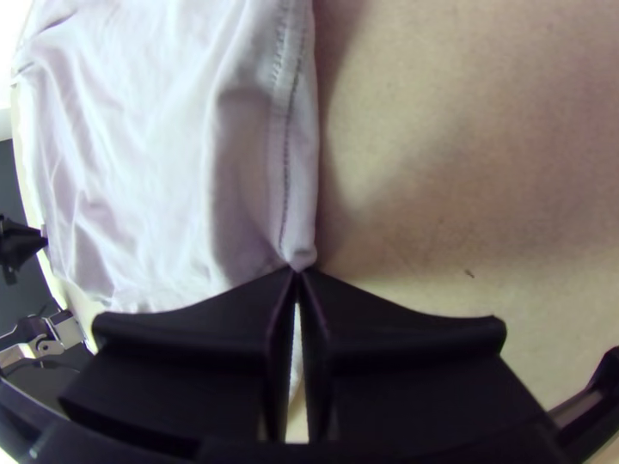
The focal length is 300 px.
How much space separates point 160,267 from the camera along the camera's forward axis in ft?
0.520

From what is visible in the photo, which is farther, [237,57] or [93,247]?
[93,247]

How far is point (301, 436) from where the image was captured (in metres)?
0.164

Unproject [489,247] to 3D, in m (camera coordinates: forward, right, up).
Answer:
(0.082, 0.057, -0.007)

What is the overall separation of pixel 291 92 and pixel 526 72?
74 mm

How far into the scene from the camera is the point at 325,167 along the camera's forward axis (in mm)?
96

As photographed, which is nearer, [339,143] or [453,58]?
[453,58]

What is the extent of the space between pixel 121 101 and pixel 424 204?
0.163m

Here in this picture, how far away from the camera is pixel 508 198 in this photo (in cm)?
7.4

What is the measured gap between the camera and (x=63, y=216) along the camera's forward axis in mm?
221

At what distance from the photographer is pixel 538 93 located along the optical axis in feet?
0.192

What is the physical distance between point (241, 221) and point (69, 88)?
0.209 metres

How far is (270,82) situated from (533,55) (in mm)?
84

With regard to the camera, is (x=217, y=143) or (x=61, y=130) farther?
(x=61, y=130)

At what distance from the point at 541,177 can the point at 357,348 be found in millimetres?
75

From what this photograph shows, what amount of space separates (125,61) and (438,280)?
18.5 centimetres

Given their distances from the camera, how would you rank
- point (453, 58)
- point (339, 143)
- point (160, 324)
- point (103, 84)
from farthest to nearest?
1. point (103, 84)
2. point (339, 143)
3. point (453, 58)
4. point (160, 324)

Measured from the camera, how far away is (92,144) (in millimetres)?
162

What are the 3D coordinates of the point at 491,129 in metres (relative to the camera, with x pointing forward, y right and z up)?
(0.070, 0.053, 0.028)

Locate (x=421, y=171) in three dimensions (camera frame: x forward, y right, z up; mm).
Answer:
(84, 34, 18)

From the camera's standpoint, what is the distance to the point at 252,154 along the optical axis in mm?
98

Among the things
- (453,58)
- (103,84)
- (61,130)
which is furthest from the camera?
(61,130)

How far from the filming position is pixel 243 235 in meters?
0.109
